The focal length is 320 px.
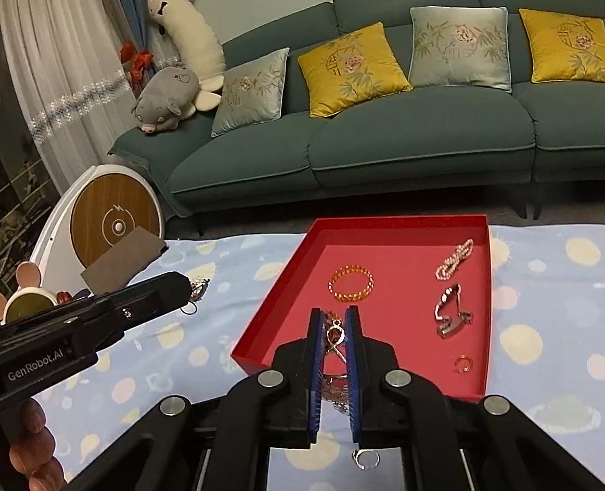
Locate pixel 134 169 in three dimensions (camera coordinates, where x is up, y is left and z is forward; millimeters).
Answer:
(345, 799, 1333)

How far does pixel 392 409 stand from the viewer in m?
0.071

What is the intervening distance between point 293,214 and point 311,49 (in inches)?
31.20

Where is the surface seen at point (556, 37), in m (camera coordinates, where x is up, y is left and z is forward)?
(0.785, -0.936, 0.717)

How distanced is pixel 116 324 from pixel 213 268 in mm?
428

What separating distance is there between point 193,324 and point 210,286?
0.085m

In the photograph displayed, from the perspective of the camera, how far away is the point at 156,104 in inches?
48.43

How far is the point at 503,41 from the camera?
2.800 ft

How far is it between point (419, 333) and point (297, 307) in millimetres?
158

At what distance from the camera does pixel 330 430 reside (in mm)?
256

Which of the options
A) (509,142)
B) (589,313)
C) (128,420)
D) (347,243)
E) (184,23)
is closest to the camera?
(589,313)

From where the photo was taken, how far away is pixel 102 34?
1.227 metres

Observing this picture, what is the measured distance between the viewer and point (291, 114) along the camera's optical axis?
1.348 meters

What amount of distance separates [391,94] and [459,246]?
953mm

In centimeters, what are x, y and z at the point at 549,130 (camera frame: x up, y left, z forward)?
(31.6, -67.1, 64.5)

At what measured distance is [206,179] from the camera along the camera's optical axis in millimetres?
1228

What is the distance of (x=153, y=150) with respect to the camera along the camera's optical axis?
1.312 metres

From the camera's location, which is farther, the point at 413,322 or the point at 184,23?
the point at 184,23

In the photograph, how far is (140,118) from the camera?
1246 millimetres

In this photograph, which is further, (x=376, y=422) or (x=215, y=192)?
(x=215, y=192)

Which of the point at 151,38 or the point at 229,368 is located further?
the point at 151,38

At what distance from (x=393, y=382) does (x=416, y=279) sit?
0.318m

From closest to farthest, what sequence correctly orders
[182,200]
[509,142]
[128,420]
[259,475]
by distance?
[259,475]
[128,420]
[509,142]
[182,200]
